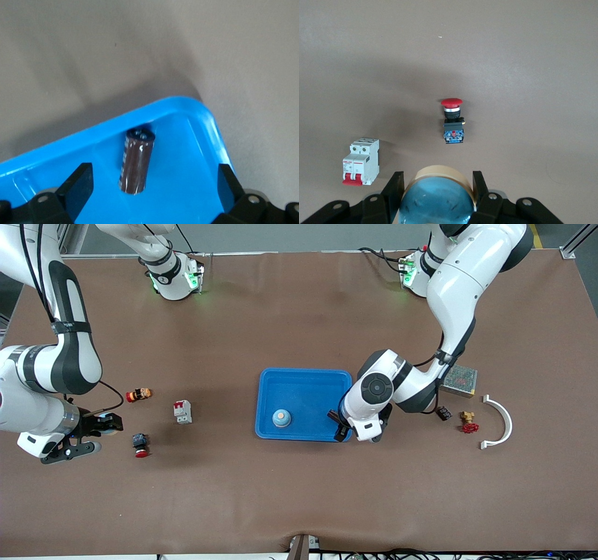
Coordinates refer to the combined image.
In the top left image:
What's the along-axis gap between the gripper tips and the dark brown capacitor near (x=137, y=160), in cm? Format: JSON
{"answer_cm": 4}
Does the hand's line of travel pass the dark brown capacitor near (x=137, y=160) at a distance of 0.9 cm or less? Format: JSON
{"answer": false}
